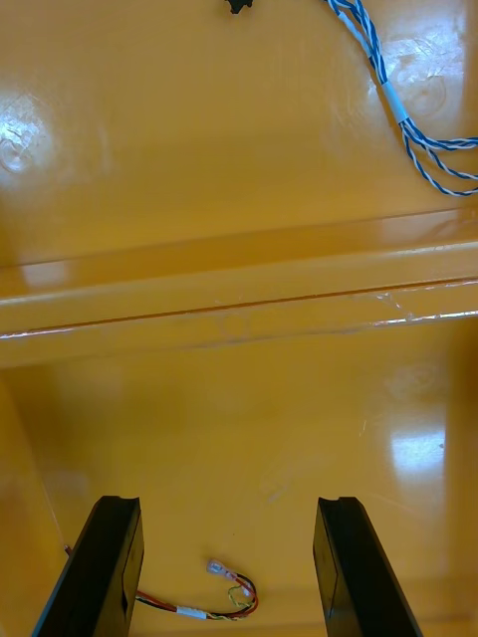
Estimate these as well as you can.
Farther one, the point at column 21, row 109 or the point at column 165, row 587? the point at column 165, row 587
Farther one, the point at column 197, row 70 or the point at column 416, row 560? the point at column 416, row 560
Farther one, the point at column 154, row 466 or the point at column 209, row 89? the point at column 154, row 466
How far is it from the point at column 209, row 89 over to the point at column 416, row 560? 34 cm
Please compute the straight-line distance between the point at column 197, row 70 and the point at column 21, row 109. 9 cm
